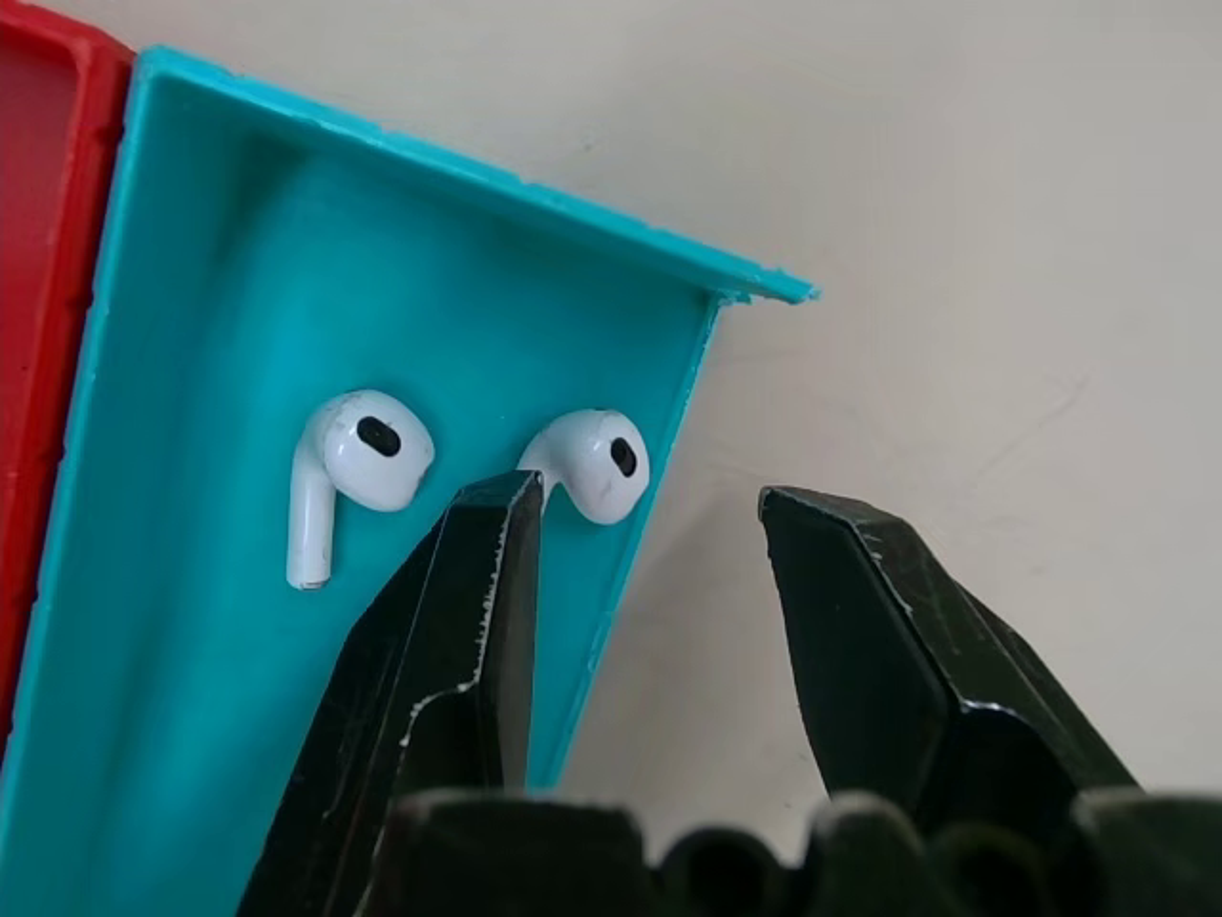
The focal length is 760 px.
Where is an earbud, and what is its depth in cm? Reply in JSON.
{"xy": [367, 449], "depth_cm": 10.2}
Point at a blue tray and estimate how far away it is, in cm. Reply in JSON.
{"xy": [298, 253], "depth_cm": 10.2}
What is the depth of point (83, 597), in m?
0.087
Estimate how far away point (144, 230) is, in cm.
7.8
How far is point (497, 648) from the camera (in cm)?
6.5
